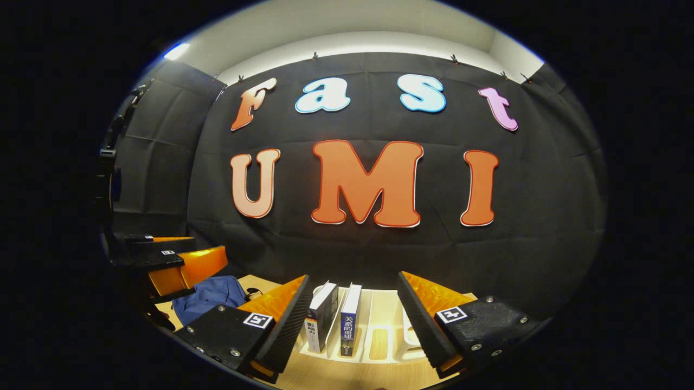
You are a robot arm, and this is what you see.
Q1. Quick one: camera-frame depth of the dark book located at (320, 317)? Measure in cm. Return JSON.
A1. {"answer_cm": 28.5}

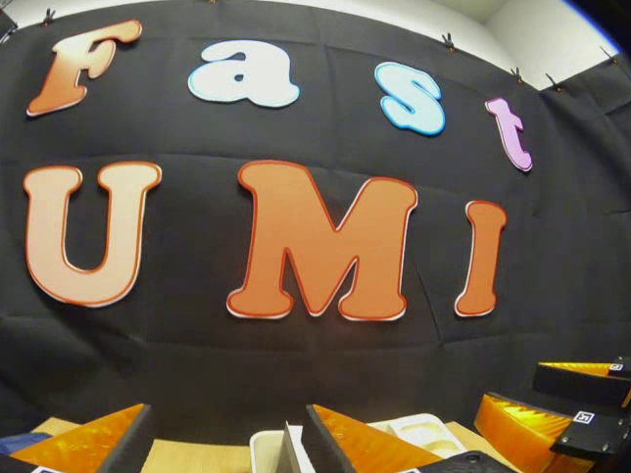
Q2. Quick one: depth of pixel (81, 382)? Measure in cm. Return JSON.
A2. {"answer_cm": 48.5}

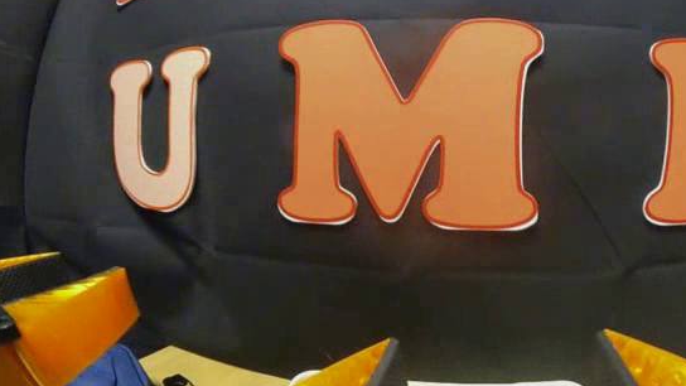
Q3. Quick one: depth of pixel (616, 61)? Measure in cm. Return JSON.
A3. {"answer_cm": 39.1}

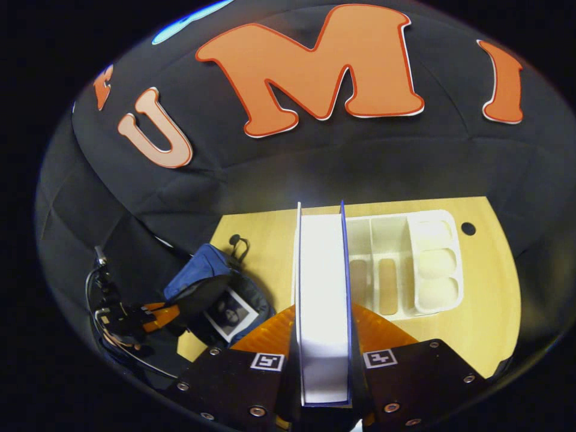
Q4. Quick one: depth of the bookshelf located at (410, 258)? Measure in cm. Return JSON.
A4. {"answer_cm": 31.4}

